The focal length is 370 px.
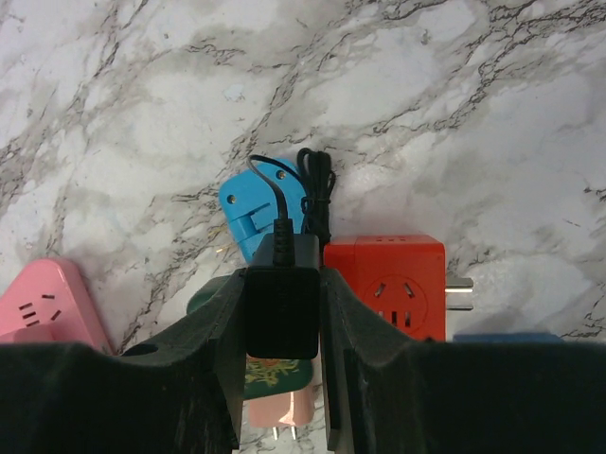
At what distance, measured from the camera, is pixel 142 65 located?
260 millimetres

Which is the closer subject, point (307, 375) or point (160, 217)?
point (307, 375)

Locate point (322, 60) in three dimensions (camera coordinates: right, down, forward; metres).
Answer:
(0.011, -0.109, 0.238)

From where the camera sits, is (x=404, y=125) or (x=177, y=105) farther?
(x=177, y=105)

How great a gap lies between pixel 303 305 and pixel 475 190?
153 mm

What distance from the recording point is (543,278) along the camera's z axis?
0.222 metres

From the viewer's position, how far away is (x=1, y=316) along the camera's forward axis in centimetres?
24.3

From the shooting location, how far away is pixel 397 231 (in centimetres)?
23.6

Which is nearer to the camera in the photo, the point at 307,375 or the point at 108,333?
the point at 307,375

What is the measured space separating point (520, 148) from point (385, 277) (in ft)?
0.400

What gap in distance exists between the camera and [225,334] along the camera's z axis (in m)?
0.096

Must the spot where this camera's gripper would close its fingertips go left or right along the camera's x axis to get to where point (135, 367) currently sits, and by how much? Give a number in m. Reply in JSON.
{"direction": "left", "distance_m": 0.017}

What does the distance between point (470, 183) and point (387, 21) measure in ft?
0.372

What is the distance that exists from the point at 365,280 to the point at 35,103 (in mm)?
280

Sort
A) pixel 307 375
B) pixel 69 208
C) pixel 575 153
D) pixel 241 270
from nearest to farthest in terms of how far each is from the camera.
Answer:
pixel 241 270 → pixel 307 375 → pixel 575 153 → pixel 69 208

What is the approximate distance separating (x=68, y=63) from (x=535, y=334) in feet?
1.213

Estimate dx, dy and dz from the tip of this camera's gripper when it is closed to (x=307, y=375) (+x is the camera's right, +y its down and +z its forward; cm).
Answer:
(0.6, 5.5, 3.9)

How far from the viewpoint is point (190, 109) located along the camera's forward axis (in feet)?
0.839

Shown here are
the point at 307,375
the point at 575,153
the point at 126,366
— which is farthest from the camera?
the point at 575,153

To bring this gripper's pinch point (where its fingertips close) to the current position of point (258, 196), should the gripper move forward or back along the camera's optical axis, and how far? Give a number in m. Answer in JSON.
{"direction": "forward", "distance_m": 0.085}

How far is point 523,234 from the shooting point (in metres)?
0.223

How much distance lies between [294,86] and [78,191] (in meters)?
0.179

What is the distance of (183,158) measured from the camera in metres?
0.259

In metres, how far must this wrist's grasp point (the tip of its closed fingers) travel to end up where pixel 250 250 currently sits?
0.094

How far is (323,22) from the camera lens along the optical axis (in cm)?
23.6

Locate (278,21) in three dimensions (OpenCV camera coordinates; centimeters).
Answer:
(-1.8, -13.7, 24.1)

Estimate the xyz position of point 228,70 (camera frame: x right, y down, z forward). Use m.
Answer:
(-0.052, -0.108, 0.249)
